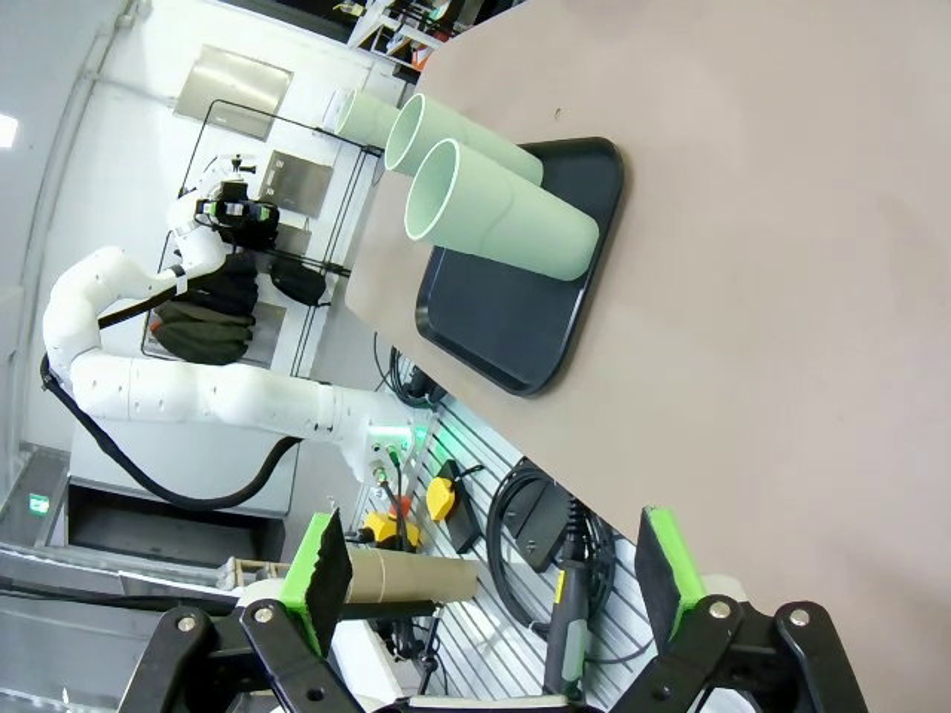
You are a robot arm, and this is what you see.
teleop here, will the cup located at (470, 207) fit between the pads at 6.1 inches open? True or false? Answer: true
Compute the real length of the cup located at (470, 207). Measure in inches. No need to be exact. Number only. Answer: 7
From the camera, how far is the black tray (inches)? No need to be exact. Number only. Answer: 23
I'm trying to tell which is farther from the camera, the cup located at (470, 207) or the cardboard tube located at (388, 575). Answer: cardboard tube
